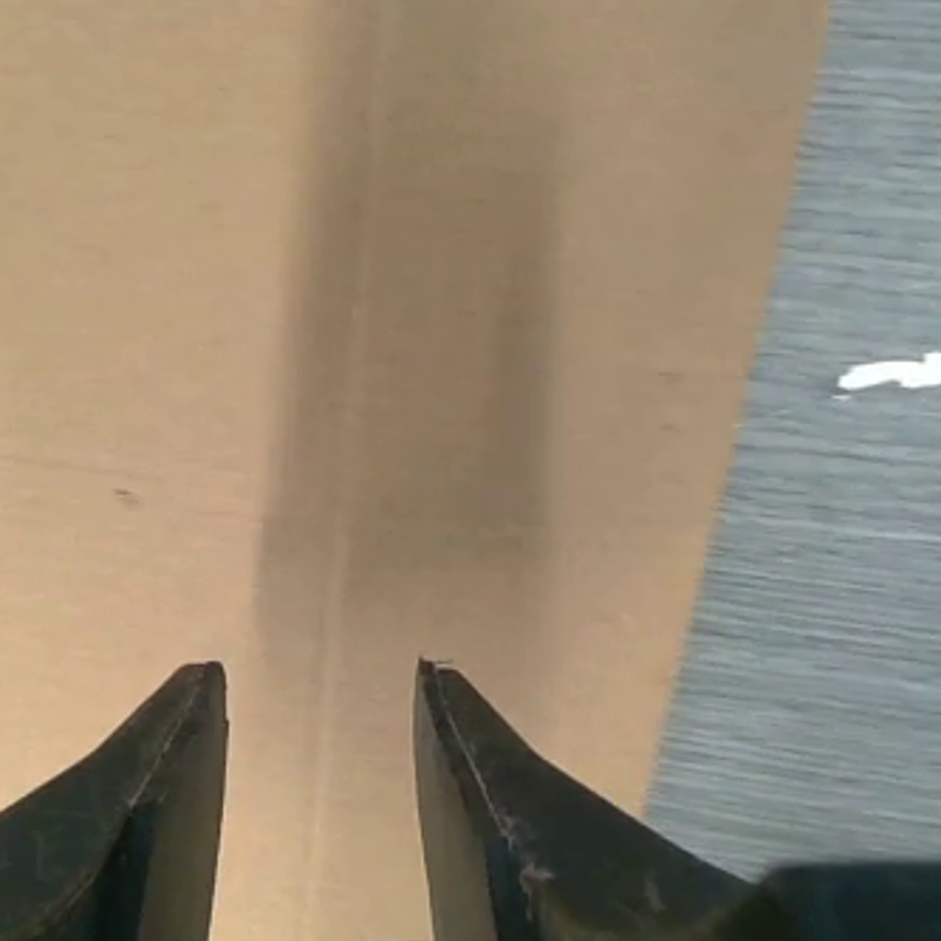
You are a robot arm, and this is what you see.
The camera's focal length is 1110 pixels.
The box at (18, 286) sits 0.076 meters from the gripper's fingertips.
